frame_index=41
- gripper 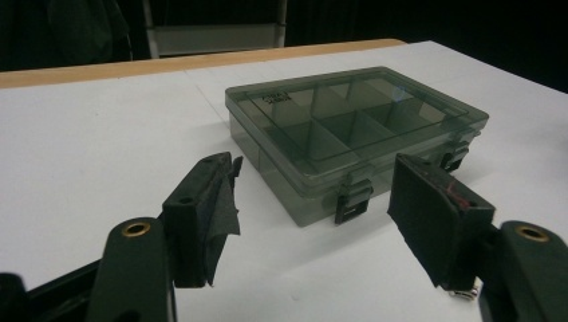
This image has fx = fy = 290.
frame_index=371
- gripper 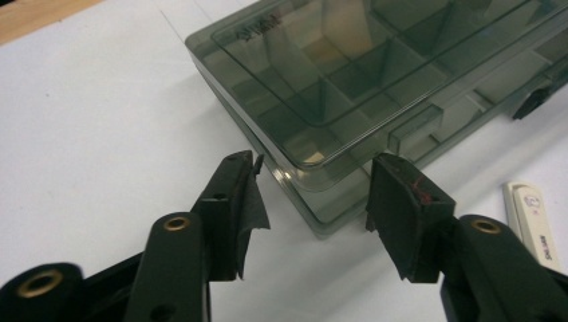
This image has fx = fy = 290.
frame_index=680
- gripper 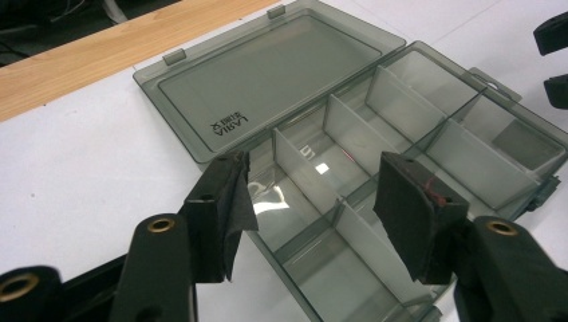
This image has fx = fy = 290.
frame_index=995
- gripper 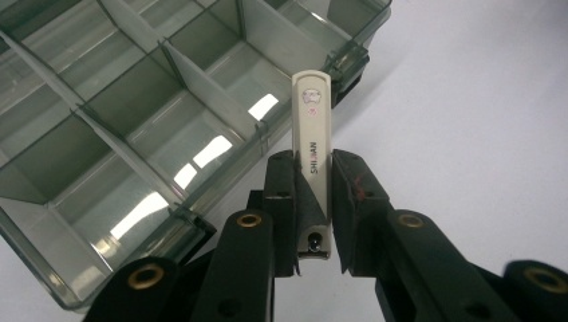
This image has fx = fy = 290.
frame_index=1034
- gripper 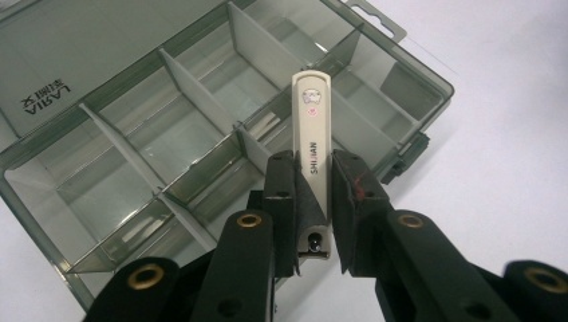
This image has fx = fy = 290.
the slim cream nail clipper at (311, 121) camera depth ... 9.3 cm
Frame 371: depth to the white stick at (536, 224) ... 14.2 cm
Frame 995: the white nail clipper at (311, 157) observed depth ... 9.2 cm
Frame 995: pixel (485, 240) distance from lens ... 15.9 cm
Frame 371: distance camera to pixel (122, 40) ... 24.4 cm
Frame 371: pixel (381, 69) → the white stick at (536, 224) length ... 11.6 cm
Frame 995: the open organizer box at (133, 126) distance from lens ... 15.9 cm
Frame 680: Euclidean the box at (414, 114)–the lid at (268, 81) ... 12.7 cm
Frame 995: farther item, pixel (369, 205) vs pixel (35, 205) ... pixel (35, 205)
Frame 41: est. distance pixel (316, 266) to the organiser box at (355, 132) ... 13.3 cm
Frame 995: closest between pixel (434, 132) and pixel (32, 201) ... pixel (32, 201)
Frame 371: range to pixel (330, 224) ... 12.3 cm
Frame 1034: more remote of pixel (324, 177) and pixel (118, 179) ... pixel (118, 179)
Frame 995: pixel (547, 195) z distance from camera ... 16.8 cm
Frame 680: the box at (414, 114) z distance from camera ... 21.4 cm
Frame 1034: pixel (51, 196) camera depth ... 16.8 cm
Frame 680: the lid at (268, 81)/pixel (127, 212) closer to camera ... pixel (127, 212)
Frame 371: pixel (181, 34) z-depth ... 24.1 cm
